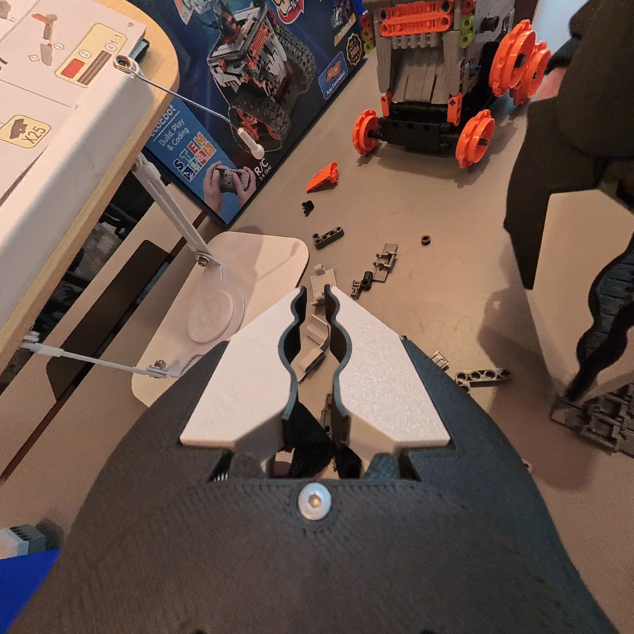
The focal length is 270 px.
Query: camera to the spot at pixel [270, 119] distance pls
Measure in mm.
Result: Its depth is about 329 mm.
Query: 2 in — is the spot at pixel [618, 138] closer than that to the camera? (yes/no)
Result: No
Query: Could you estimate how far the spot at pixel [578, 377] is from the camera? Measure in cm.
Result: Close to 12.6 cm.
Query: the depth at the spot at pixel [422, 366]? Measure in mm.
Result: I'd estimate 84 mm.
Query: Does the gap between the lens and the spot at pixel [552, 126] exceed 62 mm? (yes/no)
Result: Yes
